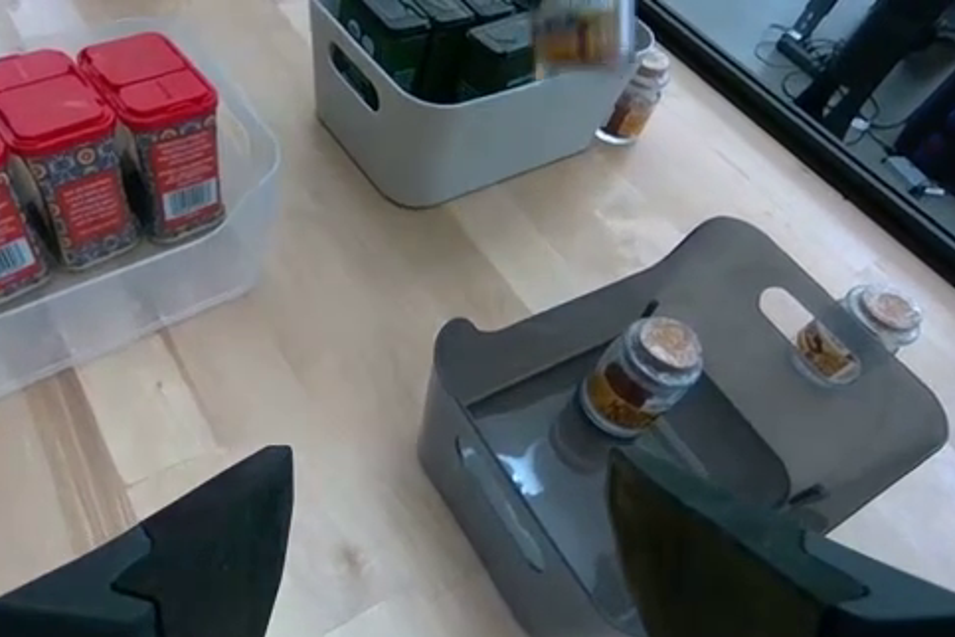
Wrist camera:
Input: In this camera frame, is the blurred jar at x=633, y=88 above or below where the gripper is pointing, i.e. should it move up or down?
Output: up
Input: How far forward, along the gripper's axis, is the blurred jar at x=633, y=88 from the tips of the jaws (inches)? Just the number.
Output: 15
Input: how much to nudge the hand left or right for the blurred jar at x=633, y=88
Answer in inches. Just the number. Positive means left.
Output: -6
